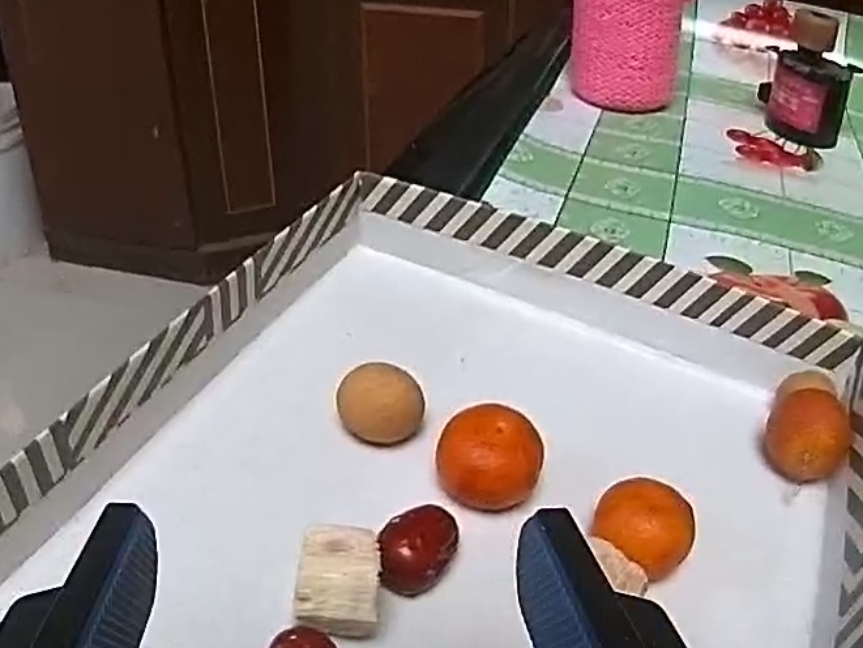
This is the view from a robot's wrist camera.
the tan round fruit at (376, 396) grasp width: 1.1 inches
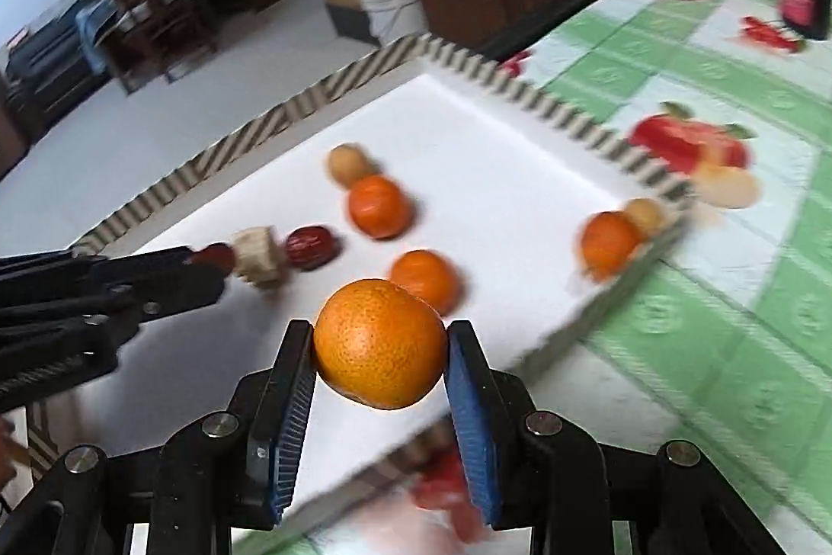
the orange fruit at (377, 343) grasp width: 1.3 inches
